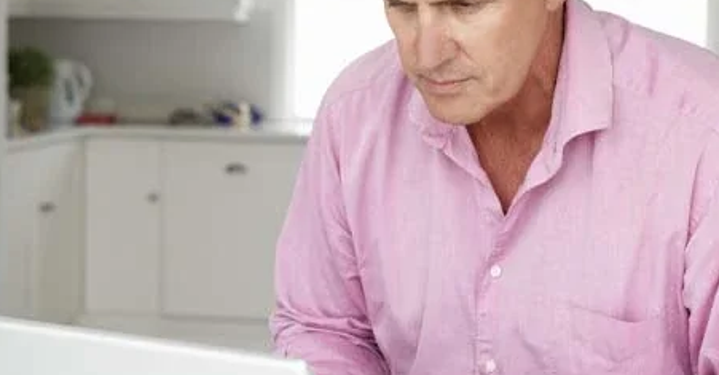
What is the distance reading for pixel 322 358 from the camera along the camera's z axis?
1.88 m

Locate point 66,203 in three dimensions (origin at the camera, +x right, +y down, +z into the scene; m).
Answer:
(-1.05, 0.06, 6.60)

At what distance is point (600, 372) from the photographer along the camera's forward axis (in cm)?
177

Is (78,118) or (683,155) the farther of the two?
(78,118)

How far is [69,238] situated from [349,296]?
192 inches

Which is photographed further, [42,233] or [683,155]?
[42,233]

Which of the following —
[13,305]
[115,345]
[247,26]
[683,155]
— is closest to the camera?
[115,345]

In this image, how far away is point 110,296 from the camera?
6876 mm

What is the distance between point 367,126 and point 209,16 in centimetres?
519

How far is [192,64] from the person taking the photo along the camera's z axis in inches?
288

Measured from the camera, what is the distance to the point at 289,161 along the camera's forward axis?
22.1 ft

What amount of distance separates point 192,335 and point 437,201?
16.9ft

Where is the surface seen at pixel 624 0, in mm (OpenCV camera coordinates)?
(1032, -727, 7171)

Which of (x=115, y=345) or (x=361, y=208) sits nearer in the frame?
(x=115, y=345)

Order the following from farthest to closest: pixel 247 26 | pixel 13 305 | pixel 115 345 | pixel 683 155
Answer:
pixel 247 26 > pixel 13 305 > pixel 683 155 > pixel 115 345

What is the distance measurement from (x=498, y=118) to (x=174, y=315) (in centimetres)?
515

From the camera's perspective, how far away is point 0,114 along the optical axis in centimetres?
541

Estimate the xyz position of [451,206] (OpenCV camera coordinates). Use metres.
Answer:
(0.09, 0.02, 1.83)

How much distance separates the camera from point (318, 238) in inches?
75.7

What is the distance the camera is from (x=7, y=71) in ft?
19.4

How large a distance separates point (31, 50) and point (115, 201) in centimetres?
68

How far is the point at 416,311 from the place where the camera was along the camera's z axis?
1.85 meters

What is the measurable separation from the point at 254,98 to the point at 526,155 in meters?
5.49
